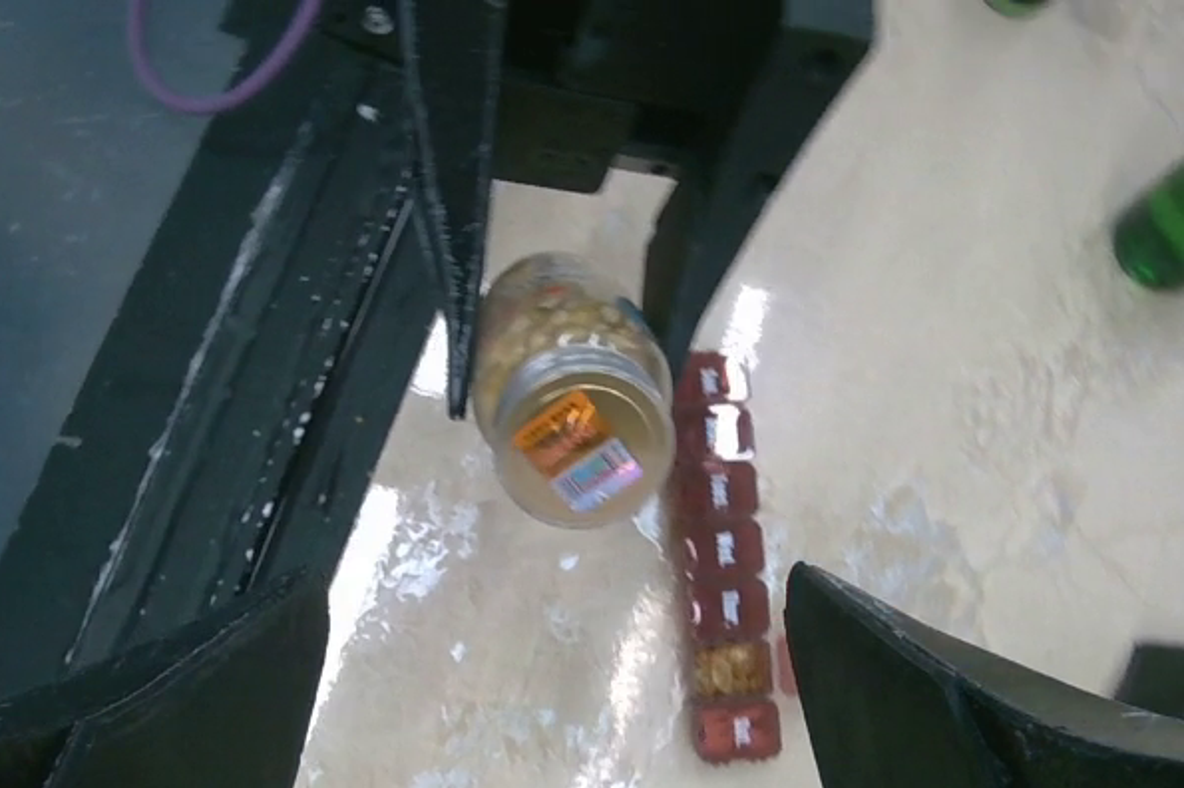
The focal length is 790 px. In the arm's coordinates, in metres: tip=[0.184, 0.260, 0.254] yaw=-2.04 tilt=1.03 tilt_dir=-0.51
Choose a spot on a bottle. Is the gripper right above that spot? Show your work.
Bottle: at (1151, 227)
Spot straight below the gripper: (526, 602)
Offset right in the image ≈ 0.329 m
Offset up in the image ≈ 0.197 m
Image right, in the arm's axes = (cos(yaw), sin(yaw)) = (cos(-2.04), sin(-2.04)) = (-0.452, -0.892)
Image up, in the arm's axes = (-sin(yaw), cos(yaw)) = (0.892, -0.452)
Move = offset right · image right + offset up · image up = 0.329 · (-0.452, -0.892) + 0.197 · (0.892, -0.452) = (0.027, -0.383) m
New position = tip + move = (0.184, 0.260) + (0.027, -0.383) = (0.211, -0.123) m
Distance to move = √(0.027² + (-0.383)²) = 0.384 m
Lined up (within 0.02 m)? 0.384 ≥ 0.02, so no
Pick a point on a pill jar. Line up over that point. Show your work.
Pill jar: at (572, 379)
Spot straight below the gripper: (526, 602)
Offset right in the image ≈ 0.003 m
Offset up in the image ≈ 0.042 m
Image right, in the arm's axes = (cos(yaw), sin(yaw)) = (cos(-2.04), sin(-2.04)) = (-0.452, -0.892)
Image up, in the arm's axes = (-sin(yaw), cos(yaw)) = (0.892, -0.452)
Move = offset right · image right + offset up · image up = 0.003 · (-0.452, -0.892) + 0.042 · (0.892, -0.452) = (0.036, -0.022) m
New position = tip + move = (0.184, 0.260) + (0.036, -0.022) = (0.220, 0.238) m
Distance to move = √(0.036² + (-0.022)²) = 0.042 m
Lined up before the move (within 0.02 m)? 0.042 ≥ 0.02, so no
